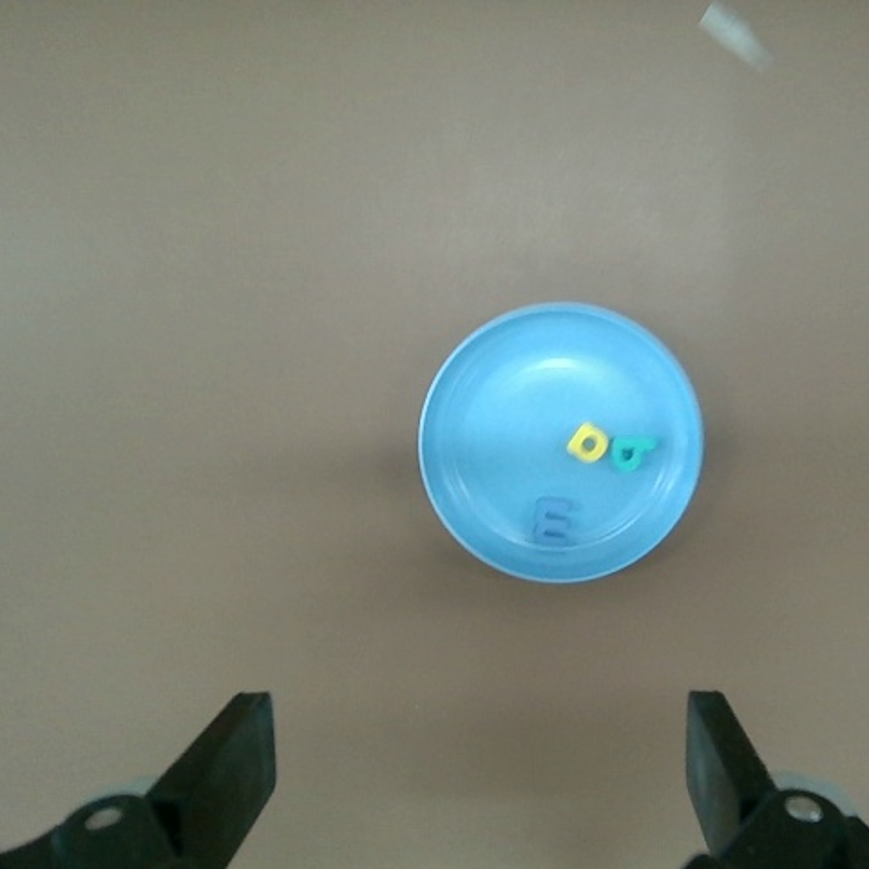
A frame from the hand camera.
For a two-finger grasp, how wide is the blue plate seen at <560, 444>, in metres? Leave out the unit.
0.197
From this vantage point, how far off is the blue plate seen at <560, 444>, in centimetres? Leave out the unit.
50.9
